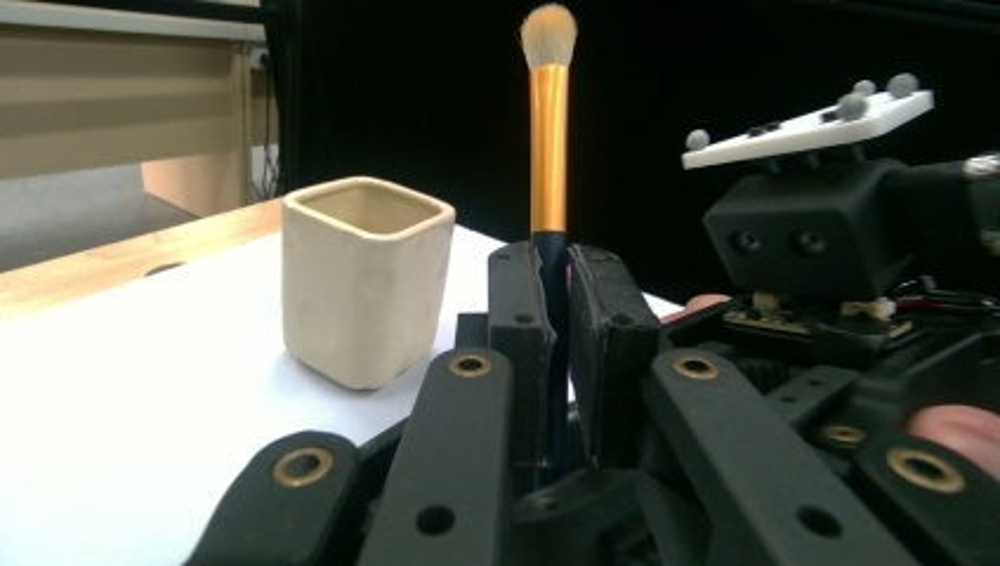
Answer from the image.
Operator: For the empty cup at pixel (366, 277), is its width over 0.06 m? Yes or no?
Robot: Yes.
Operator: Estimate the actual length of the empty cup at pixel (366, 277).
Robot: 0.14 m.
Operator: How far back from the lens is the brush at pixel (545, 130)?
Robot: 0.11 m.
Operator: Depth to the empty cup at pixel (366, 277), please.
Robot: 0.27 m.
